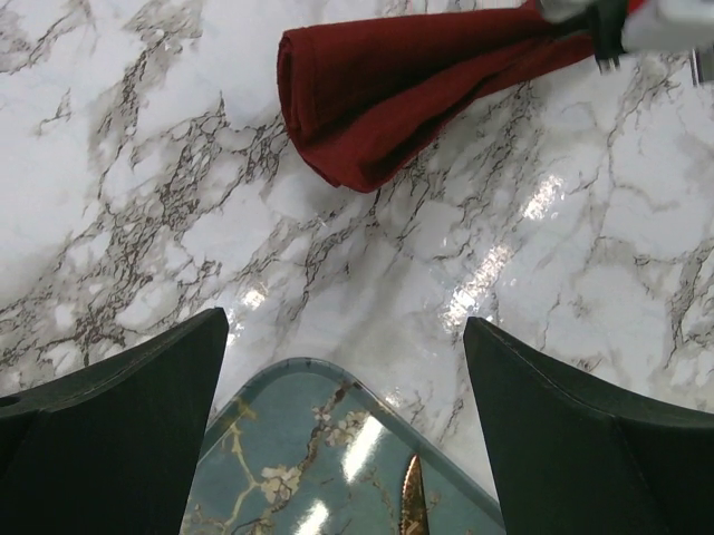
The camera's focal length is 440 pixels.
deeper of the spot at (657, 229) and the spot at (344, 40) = spot at (657, 229)
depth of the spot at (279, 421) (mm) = 268
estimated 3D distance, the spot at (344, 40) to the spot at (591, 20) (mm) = 139
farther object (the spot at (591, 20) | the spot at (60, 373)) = spot at (60, 373)
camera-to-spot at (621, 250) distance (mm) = 316
